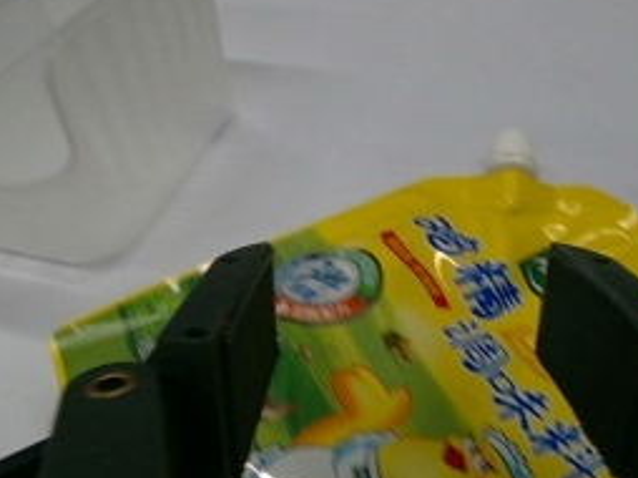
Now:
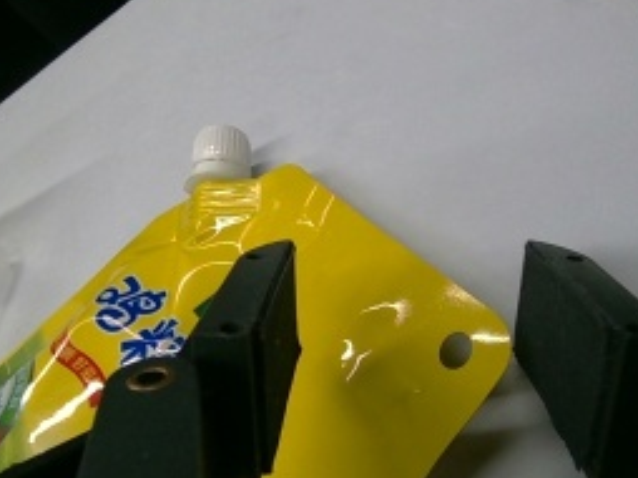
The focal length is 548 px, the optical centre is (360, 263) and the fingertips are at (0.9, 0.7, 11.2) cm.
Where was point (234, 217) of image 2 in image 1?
[537, 206]
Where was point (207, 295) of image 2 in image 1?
[525, 256]
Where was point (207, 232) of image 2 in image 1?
[518, 204]
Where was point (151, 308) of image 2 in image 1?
[470, 248]
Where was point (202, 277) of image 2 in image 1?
[516, 242]
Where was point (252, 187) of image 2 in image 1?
[551, 188]
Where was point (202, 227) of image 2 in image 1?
[512, 205]
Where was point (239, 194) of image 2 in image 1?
[540, 190]
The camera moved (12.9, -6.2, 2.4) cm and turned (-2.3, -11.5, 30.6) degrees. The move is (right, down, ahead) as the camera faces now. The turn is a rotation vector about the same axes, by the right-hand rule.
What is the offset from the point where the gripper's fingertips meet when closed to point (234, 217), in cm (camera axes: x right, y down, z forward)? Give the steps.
Same point in image 1: (537, 206)
Lens distortion: small
With the camera's turn undone = (537, 206) rotated by (2.3, 11.5, -30.6) degrees = (598, 59)
Parallax in x = 598 − 234 = 364 px
Pixels from centre = 598 − 360 = 238 px
Depth = (focal length × move right − pixels from centre × move ahead) / parallax = (548 × 12.9 − 238 × 2.4) / 364 = (7069.2 − 571.2) / 364 = 6498 / 364 = 17.9 cm
Right of the camera = (x − centre x) × depth / focal length = (234 − 360) × 17.9 / 548 = -4.1 cm
Down from the camera = (y − centre y) × depth / focal length = (217 − 263) × 17.9 / 548 = -1.5 cm
Offset = (right, down, depth) − fingertips = (-4.1, -1.5, 17.9) − (0.9, 0.7, 11.2) = (-5.0, -2.2, 6.7) cm
Would the fingertips close on that exact spot? no
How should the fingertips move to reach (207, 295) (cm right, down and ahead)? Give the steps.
Same point in image 1: (525, 256)
Lens distortion: small
With the camera's turn undone = (525, 256) rotated by (2.3, 11.5, -30.6) degrees = (614, 113)
Parallax in x = 614 − 207 = 407 px
Pixels from centre = 614 − 360 = 254 px
Depth = (focal length × move right − pixels from centre × move ahead) / parallax = (548 × 12.9 − 254 × 2.4) / 407 = (7069.2 − 609.6) / 407 = 6459.6 / 407 = 15.9 cm
Right of the camera = (x − centre x) × depth / focal length = (207 − 360) × 15.9 / 548 = -4.4 cm
Down from the camera = (y − centre y) × depth / focal length = (295 − 263) × 15.9 / 548 = 0.9 cm
Offset = (right, down, depth) − fingertips = (-4.4, 0.9, 15.9) − (0.9, 0.7, 11.2) = (-5.3, 0.2, 4.7) cm
Would the fingertips close on that exact spot? no
